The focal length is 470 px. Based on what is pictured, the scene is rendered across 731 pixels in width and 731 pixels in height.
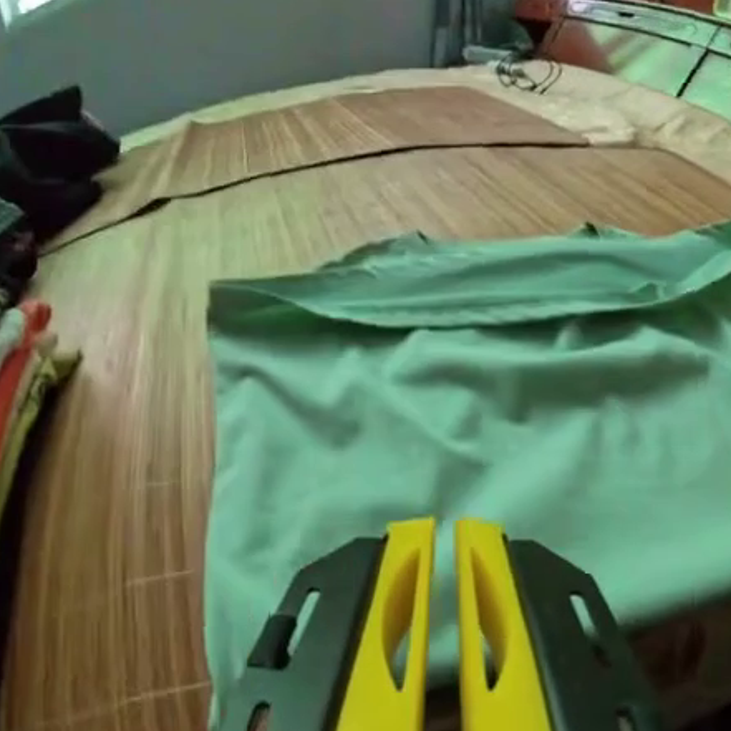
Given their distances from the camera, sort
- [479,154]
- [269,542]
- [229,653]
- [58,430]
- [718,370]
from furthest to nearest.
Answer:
[479,154] > [58,430] > [718,370] > [269,542] > [229,653]

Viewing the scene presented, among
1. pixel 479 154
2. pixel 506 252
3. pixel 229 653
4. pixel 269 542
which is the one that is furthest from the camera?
pixel 479 154

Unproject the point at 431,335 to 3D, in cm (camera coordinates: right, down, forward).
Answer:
(6.0, -2.9, 43.8)

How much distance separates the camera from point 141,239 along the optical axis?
77.4cm

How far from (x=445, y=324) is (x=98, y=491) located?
34.3 cm

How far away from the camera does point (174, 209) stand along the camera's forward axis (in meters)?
0.852

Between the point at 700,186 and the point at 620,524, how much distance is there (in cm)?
92.3

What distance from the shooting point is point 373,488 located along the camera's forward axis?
0.300 m

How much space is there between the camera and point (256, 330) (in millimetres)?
458

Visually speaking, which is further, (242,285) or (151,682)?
(242,285)

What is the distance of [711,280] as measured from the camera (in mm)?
448

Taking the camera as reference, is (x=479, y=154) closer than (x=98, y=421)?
No

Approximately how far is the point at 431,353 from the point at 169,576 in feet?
0.900

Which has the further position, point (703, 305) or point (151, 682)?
point (703, 305)

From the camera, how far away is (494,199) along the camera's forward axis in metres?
0.720

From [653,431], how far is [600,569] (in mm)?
144

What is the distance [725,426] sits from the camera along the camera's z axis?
1.055 ft

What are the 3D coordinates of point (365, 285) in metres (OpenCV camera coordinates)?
(-0.001, -0.083, 0.498)

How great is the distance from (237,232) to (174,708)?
641 millimetres

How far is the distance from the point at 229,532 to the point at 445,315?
11.23 inches

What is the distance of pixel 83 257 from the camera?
30.86 inches

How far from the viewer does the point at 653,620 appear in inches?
8.21

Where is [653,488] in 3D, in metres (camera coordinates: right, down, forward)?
(0.206, 0.076, 0.286)
